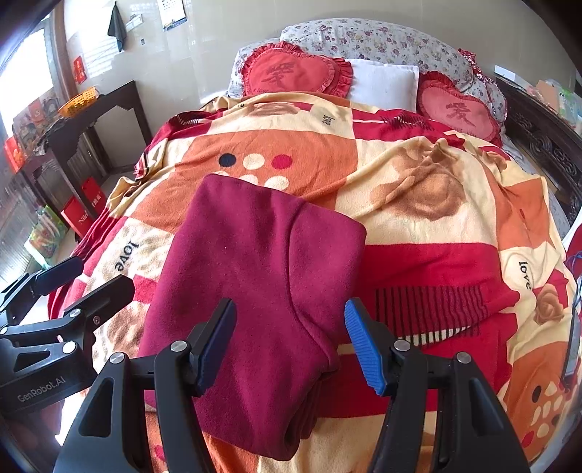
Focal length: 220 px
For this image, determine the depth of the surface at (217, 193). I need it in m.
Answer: 0.24 metres from the camera.
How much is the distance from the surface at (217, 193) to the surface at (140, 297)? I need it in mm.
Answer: It comes to 170 millimetres.
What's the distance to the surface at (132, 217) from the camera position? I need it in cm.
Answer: 31 centimetres.
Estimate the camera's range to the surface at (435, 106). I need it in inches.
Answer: Roughly 24 inches.
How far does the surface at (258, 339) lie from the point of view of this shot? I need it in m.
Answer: 0.16 metres.
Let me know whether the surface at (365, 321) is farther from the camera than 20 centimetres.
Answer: no
